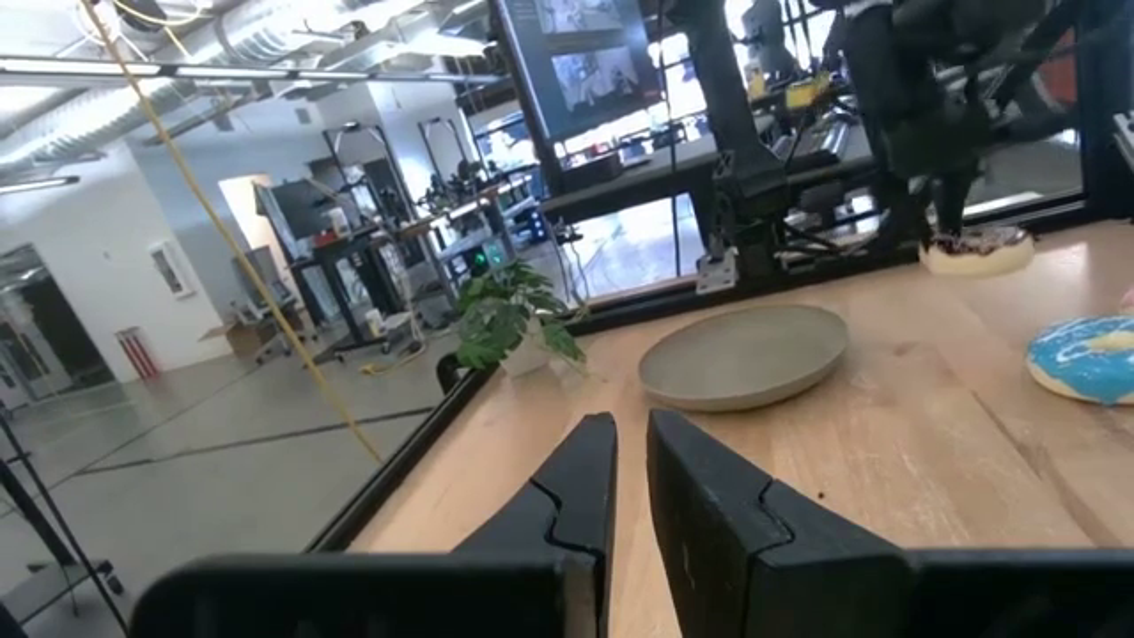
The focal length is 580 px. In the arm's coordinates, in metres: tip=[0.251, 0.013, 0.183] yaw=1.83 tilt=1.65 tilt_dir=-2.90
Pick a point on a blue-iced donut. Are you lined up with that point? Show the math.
Blue-iced donut: at (1081, 355)
Spot straight below the gripper: below the image
Offset right in the image ≈ 0.280 m
Offset up in the image ≈ 0.245 m
Image right, in the arm's axes = (cos(yaw), sin(yaw)) = (cos(1.83), sin(1.83)) = (-0.256, 0.967)
Image up, in the arm's axes = (-sin(yaw), cos(yaw)) = (-0.967, -0.256)
Move = offset right × image right + offset up × image up = 0.280 × (-0.256, 0.967) + 0.245 × (-0.967, -0.256) = (-0.309, 0.208) m
Goal = tip + move = (0.251, 0.013) + (-0.309, 0.208) = (-0.058, 0.221) m
Length of the move = √((-0.309)² + 0.208²) = 0.372 m
Lined up (within 0.02 m)? 0.372 ≥ 0.02, so no
